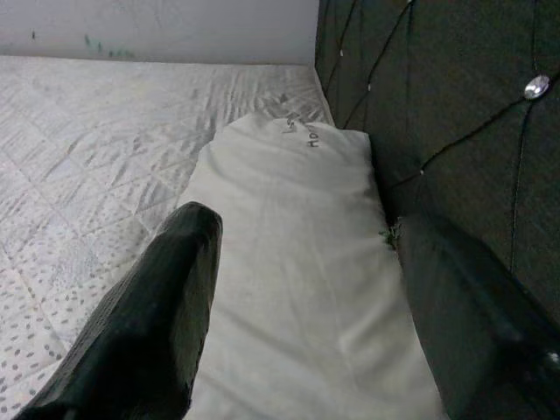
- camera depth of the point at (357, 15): 71.9cm
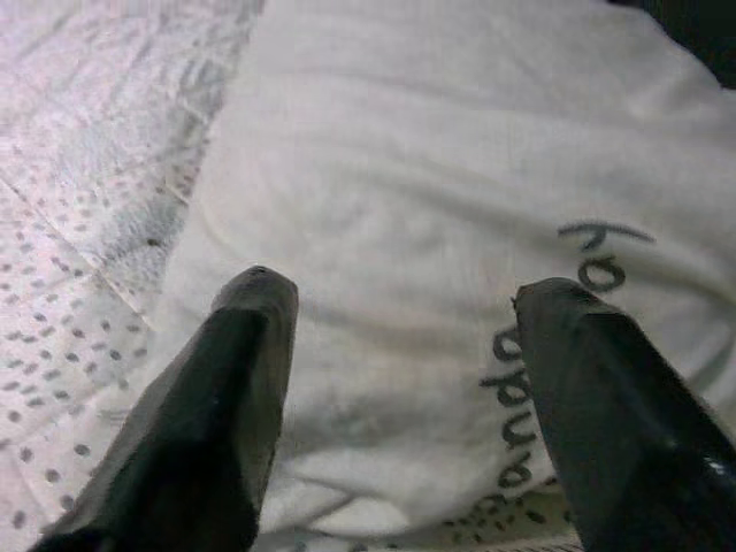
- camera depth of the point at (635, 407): 6.1cm
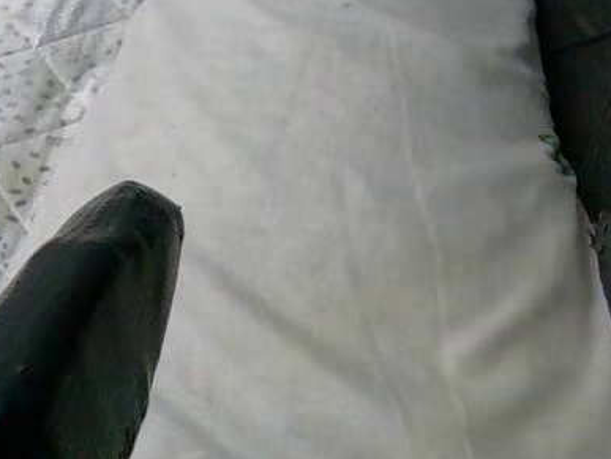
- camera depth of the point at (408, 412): 23.9cm
